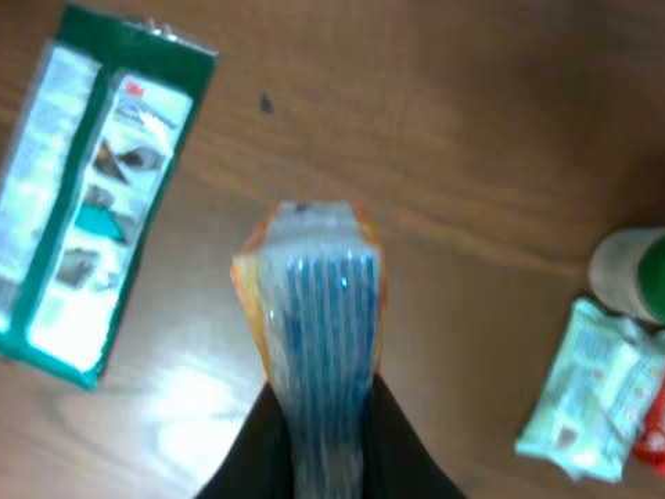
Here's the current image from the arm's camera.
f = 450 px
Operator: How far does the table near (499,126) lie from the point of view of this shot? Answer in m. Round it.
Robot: 0.37 m
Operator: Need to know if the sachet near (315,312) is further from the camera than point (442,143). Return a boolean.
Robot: false
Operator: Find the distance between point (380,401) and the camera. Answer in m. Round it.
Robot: 0.07 m
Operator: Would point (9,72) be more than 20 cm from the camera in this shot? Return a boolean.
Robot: true
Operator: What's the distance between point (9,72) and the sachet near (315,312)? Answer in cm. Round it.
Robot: 44 cm
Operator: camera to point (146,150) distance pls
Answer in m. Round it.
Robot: 0.36 m
